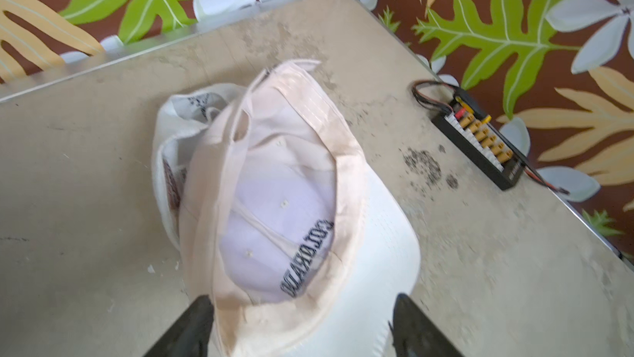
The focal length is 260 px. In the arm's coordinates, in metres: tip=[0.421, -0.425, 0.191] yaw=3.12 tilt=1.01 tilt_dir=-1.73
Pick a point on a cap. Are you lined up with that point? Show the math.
Cap: pixel (286, 216)
Spot straight below the gripper: (273, 317)
Offset right in the image ≈ 0.014 m
Offset up in the image ≈ 0.088 m
Image right, in the arm's axes = (cos(yaw), sin(yaw)) = (cos(3.12), sin(3.12)) = (-1.000, 0.022)
Image up, in the arm's axes = (-sin(yaw), cos(yaw)) = (-0.022, -1.000)
Move = offset right × image right + offset up × image up = 0.014 × (-1.000, 0.022) + 0.088 × (-0.022, -1.000) = (-0.016, -0.088) m
New position = tip + move = (0.421, -0.425) + (-0.016, -0.088) = (0.405, -0.513) m
Length of the move = √((-0.016)² + (-0.088)²) = 0.089 m
Lined up (within 0.02 m)? 0.089 ≥ 0.02, so no
